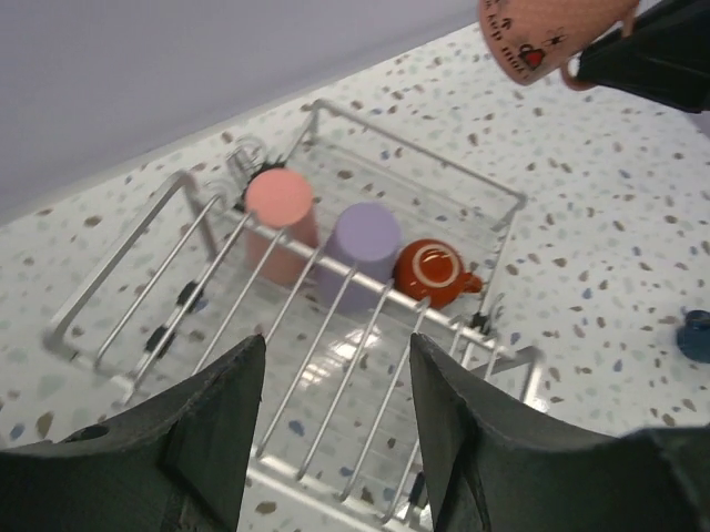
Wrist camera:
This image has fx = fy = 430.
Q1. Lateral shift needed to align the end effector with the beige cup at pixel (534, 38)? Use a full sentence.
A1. Lining my fingers up with the beige cup at pixel (534, 38) takes a sideways move of 11.8 cm to the right.

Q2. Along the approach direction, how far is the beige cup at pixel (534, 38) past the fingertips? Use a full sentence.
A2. Along the tool axis, the beige cup at pixel (534, 38) sits beyond the tool tip by 20.6 cm.

